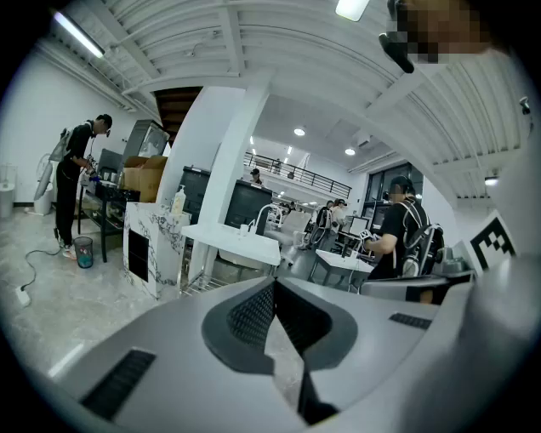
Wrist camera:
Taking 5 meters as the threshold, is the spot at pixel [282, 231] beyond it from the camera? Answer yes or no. no
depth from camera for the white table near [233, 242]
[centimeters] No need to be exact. I'd say 87 centimeters.
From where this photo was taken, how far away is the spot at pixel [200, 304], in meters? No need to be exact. Depth: 0.06 meters.
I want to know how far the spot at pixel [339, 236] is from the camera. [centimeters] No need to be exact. Somewhere near 343 centimeters.
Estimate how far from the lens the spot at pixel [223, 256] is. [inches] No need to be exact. Roughly 34 inches.
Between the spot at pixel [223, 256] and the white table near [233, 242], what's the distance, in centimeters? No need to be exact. ~13 centimeters
